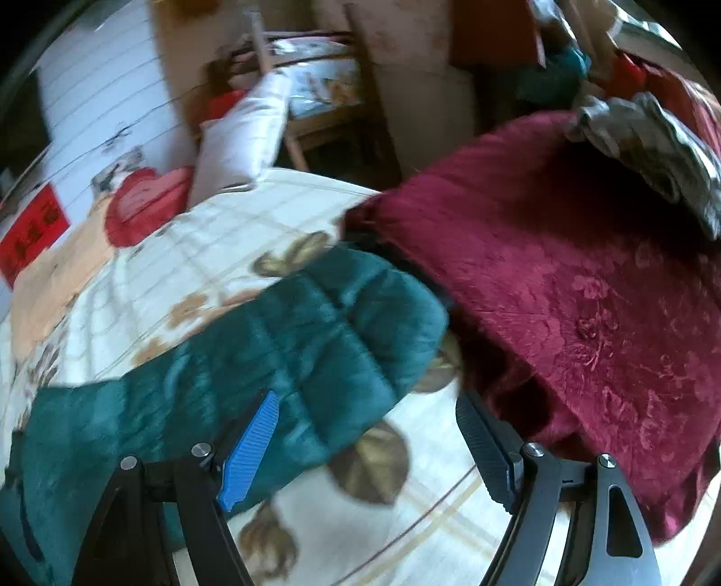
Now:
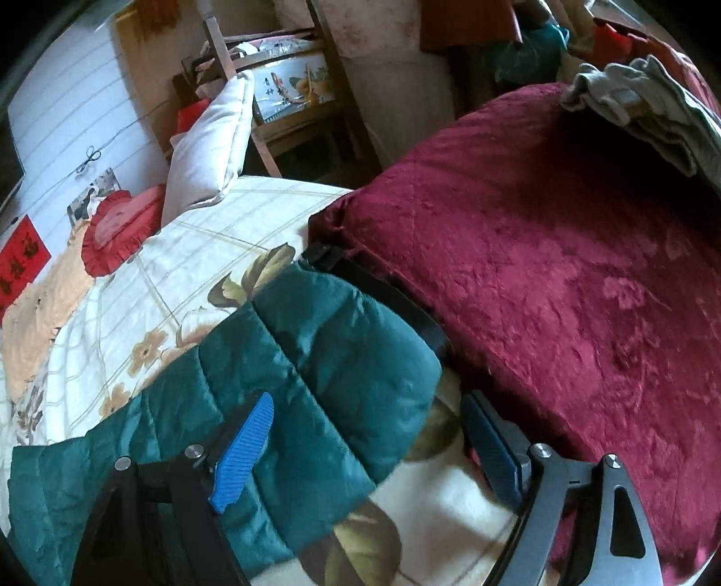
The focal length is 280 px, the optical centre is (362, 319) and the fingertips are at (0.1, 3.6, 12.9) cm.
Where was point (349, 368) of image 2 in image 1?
[382, 314]
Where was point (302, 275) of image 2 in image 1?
[344, 251]
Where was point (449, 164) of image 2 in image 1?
[464, 179]
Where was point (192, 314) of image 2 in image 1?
[233, 281]
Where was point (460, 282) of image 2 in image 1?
[463, 270]
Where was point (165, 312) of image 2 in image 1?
[204, 279]
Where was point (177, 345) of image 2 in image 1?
[221, 305]
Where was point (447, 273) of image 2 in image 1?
[454, 262]
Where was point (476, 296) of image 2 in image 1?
[474, 280]
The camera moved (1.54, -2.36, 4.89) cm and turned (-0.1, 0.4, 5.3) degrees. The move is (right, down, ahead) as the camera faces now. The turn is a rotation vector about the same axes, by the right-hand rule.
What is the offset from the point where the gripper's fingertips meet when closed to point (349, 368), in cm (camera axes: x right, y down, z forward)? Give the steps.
Same point in image 1: (382, 314)
Lens distortion: small
With the camera's turn undone = (382, 314) rotated by (0.1, -0.4, -5.3) degrees = (379, 312)
Shift in y = 312 - 368 = -56 px
Pixels from centre = 312 - 319 = -7 px
Depth = (focal length * move down - pixels from centre * move ahead) / shift = (280 * (-2.36) - (-7) * 4.89) / (-56) = (-660.8 - (-34.23)) / (-56) = -626.57 / (-56) = 11.2 cm
Right of the camera = (x - centre x) * depth / focal length = (349 - 362) * 11.2 / 280 = -0.5 cm
Down from the camera = (y - centre y) * depth / focal length = (368 - 319) * 11.2 / 280 = 2.0 cm
From the fingertips = (right, down, depth) - fingertips = (-0.5, 2.0, 11.2) - (0.1, 3.6, 12.9) = (-0.6, -1.6, -1.7) cm
Between the fingers? no
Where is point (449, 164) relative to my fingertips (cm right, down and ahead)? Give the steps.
Same point in image 1: (464, 179)
Lens distortion: too large to triangulate
Estimated depth ≈ 21.1 cm
Right of the camera ≈ 7.7 cm
Down from the camera ≈ -13.7 cm
From the fingertips = (right, down, depth) - fingertips = (7.7, -13.7, 21.1) - (0.1, 3.6, 12.9) = (7.6, -17.3, 8.2) cm
Between the fingers? no
